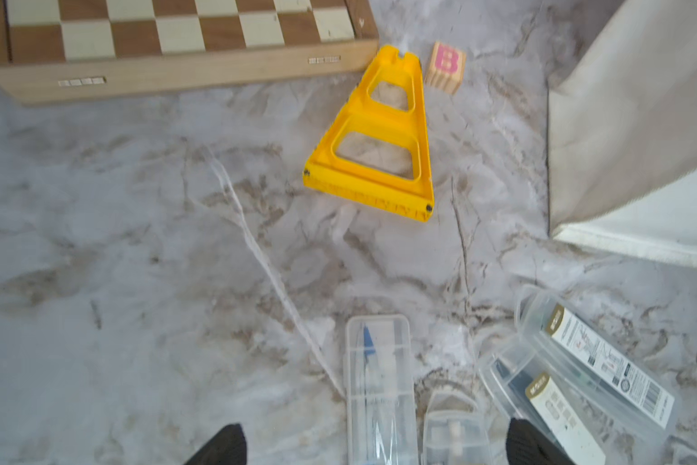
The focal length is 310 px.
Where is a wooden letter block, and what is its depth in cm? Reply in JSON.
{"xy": [446, 66], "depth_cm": 26.2}
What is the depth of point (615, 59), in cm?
23.0
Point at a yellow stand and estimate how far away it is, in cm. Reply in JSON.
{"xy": [337, 176], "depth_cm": 21.5}
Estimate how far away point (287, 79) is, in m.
0.239
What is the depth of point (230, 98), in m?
0.226
